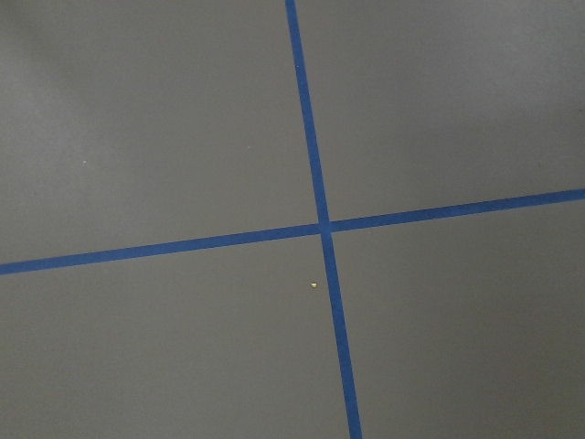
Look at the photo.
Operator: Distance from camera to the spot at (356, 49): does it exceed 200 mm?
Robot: Yes.
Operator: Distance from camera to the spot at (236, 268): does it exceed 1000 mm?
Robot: No.
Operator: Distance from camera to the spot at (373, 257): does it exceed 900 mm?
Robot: No.
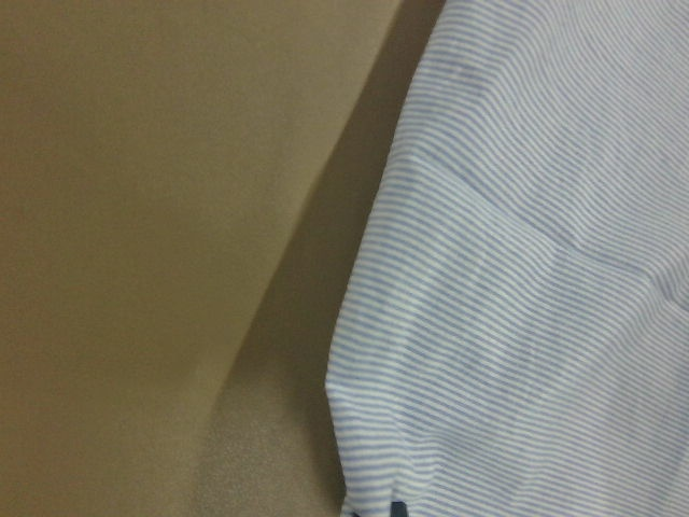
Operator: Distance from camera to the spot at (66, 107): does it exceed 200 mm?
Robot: No.
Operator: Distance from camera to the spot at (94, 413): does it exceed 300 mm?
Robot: No.
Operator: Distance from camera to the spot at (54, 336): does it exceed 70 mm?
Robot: Yes.
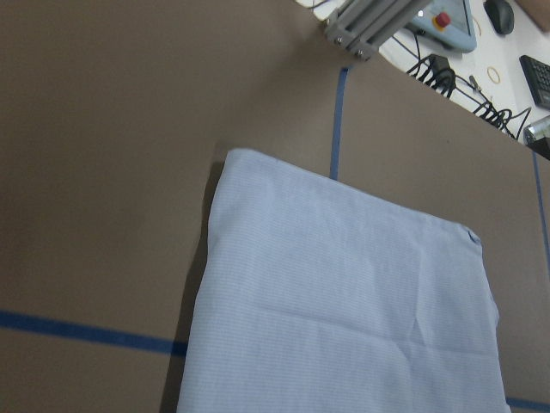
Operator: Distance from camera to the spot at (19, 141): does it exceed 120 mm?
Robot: Yes.
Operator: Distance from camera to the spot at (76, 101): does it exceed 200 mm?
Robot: Yes.
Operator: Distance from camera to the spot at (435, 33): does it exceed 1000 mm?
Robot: No.
